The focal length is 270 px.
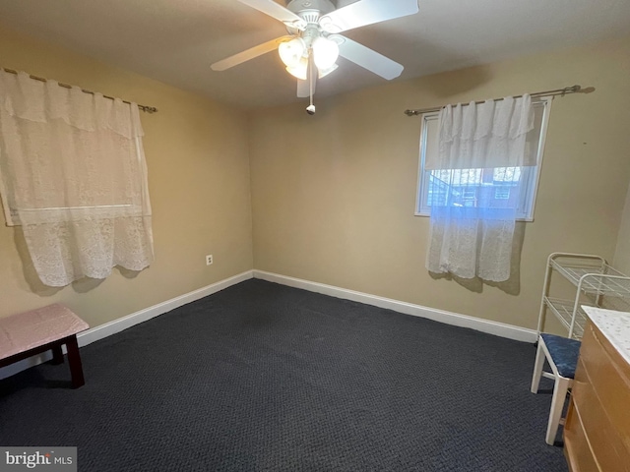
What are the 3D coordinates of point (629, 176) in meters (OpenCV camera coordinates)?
(2.09, -0.40, 1.76)

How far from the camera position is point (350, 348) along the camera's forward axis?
2104 millimetres

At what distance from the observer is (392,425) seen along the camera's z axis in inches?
55.9

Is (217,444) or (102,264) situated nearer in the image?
(217,444)

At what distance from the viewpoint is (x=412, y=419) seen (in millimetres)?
1455

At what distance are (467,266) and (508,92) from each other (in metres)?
1.38

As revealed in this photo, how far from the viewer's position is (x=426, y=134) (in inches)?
94.3

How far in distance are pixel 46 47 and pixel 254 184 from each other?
2056mm

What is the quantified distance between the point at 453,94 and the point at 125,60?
2.60m

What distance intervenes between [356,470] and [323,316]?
1.46 metres

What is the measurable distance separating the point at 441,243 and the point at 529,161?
87 centimetres

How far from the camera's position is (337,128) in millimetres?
2764

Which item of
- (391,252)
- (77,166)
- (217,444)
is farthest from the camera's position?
(391,252)

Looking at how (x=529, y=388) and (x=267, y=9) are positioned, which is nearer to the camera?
(x=267, y=9)

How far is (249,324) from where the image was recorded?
2.46 meters

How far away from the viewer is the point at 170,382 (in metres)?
1.72

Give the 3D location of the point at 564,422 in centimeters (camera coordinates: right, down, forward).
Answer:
(121, 91, 129)

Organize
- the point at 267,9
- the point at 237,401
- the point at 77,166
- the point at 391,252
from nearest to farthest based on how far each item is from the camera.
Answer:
the point at 267,9
the point at 237,401
the point at 77,166
the point at 391,252

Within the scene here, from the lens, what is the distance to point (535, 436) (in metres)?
1.35

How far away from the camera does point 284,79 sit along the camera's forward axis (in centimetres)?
235

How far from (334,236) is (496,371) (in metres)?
1.82

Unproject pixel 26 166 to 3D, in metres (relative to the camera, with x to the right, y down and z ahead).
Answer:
(-1.88, -0.45, 1.73)

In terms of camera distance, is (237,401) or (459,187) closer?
(237,401)
